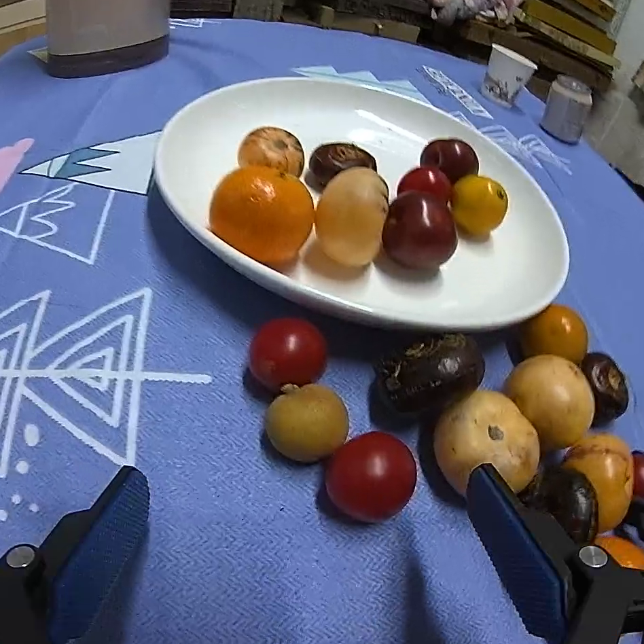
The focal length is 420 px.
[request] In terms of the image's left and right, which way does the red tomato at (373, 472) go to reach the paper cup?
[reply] right
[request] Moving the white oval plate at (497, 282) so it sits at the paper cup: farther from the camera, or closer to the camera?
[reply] farther
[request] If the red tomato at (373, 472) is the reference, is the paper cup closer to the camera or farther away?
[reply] farther
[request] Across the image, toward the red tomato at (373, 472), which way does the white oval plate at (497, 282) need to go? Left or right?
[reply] left
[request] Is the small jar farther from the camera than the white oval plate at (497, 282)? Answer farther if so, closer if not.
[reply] farther
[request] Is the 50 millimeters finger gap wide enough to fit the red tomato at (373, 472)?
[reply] yes
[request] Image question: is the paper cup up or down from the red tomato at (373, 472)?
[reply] up
